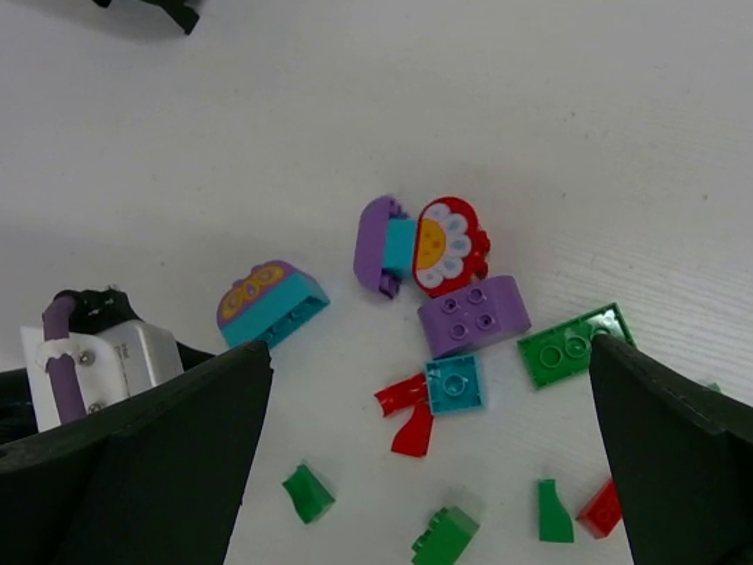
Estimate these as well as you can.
Does a rightward nudge carry the green brick at (555, 354) toward the centre or away from the centre of the image? Answer in JSON.
Answer:
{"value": "away from the centre"}
If you push the green brick at (555, 354) sideways from its right side, as seen from the camera, does it move toward the gripper or away from the gripper? Answer in JSON.
Answer:
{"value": "toward the gripper"}
